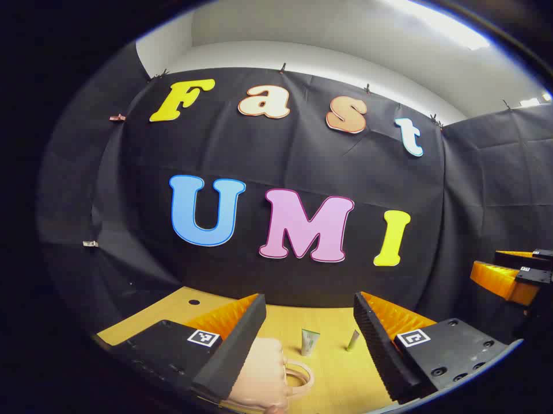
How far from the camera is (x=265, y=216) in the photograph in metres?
0.716

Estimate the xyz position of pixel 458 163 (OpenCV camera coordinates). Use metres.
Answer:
(0.921, -0.274, 0.577)

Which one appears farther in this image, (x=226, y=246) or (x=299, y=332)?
(x=226, y=246)

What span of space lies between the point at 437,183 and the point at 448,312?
0.788 metres

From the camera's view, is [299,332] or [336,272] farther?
[336,272]

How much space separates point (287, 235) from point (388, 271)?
0.508m

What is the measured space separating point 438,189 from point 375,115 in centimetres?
55.2

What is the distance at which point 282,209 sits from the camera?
713 millimetres

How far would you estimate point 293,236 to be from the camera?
2.327 ft

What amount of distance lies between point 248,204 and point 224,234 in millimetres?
163

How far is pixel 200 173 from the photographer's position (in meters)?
0.733

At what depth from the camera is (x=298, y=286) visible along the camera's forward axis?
728 mm

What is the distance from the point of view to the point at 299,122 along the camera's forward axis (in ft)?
2.360

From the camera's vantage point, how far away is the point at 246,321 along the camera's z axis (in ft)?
0.312

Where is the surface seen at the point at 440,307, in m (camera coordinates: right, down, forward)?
(0.797, 0.598, 0.513)

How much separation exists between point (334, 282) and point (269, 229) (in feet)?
1.280

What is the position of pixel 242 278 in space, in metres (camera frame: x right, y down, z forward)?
(-0.160, 0.346, 0.741)

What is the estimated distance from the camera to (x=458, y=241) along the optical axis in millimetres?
537

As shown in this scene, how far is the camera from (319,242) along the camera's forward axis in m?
0.705

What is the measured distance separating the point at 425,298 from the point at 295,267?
77.2 centimetres
